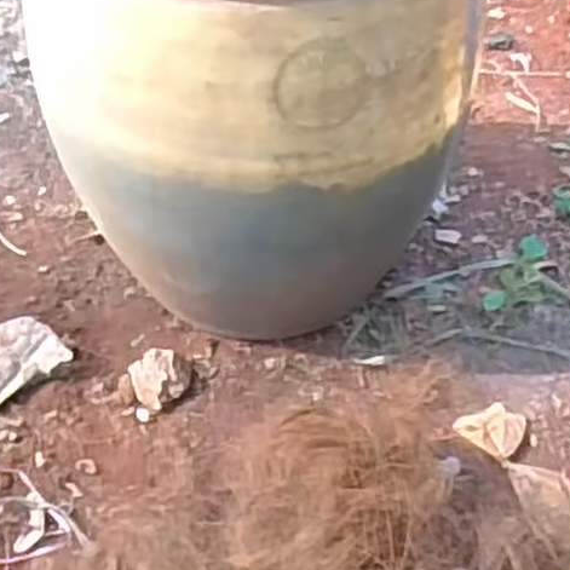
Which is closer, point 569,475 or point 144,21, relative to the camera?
point 144,21

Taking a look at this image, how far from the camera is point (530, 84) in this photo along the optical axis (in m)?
1.44

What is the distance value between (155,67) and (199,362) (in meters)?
0.39

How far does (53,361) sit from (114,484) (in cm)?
16.3

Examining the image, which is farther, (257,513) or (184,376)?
(184,376)

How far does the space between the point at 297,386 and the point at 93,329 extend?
26.2cm

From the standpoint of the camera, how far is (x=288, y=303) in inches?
38.37

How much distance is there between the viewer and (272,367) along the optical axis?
1.01 m

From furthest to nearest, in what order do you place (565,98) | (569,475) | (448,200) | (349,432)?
(565,98) → (448,200) → (569,475) → (349,432)

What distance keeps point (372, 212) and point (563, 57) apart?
800 millimetres

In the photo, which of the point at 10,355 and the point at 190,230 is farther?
the point at 10,355

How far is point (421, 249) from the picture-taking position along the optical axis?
1.15 metres

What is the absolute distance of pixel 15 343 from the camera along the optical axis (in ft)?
3.23

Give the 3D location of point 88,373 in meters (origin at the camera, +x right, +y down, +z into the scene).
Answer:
(-0.223, 0.100, 1.011)

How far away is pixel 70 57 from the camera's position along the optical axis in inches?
30.34

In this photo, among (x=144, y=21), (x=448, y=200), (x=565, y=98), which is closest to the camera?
(x=144, y=21)

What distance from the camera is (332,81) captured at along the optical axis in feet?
2.37

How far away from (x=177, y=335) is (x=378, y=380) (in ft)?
0.79

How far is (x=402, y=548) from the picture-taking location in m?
0.70

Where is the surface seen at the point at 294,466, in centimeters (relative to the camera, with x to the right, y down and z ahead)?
(0.8, 15.2, 76.0)

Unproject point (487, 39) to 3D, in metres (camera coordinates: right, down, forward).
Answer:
(0.350, -0.426, 1.545)

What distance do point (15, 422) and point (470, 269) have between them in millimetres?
571

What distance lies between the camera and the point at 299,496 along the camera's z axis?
0.74 meters
